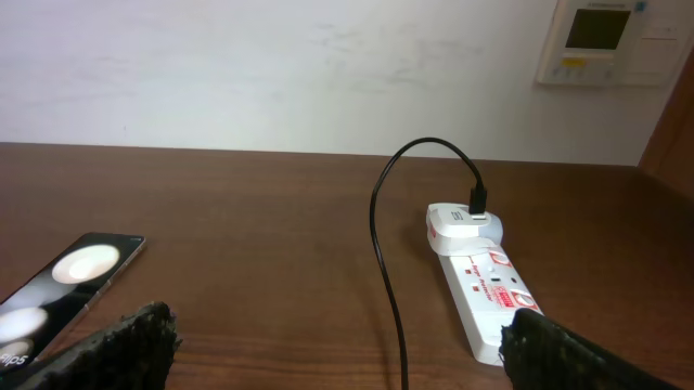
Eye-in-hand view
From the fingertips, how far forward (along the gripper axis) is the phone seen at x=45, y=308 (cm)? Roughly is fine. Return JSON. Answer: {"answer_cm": 16}
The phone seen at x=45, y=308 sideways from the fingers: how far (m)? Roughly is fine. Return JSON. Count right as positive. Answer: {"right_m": -0.26}
